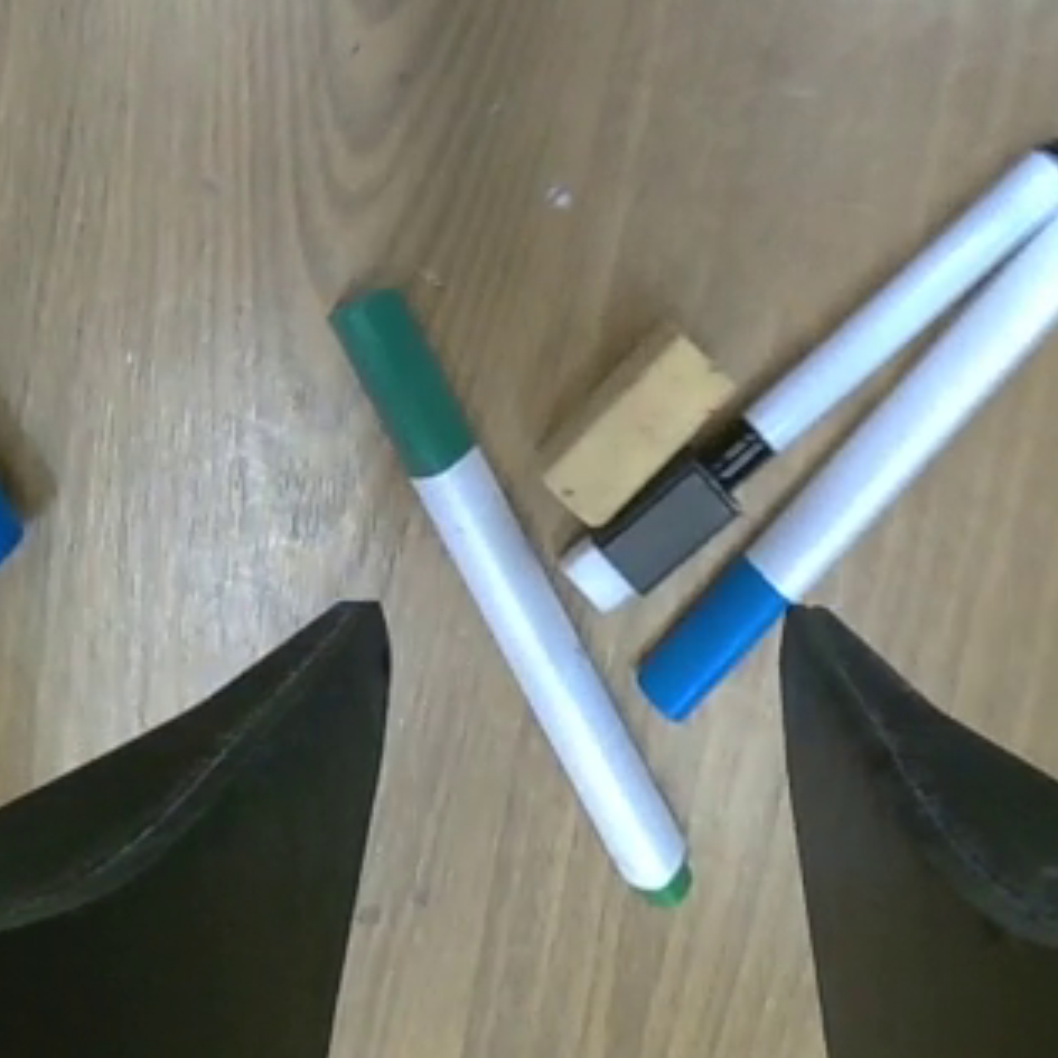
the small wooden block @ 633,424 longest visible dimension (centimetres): 3.2
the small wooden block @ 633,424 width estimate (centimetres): 1.6
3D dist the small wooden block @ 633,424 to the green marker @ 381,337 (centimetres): 4.3
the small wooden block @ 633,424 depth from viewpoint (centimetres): 20.6
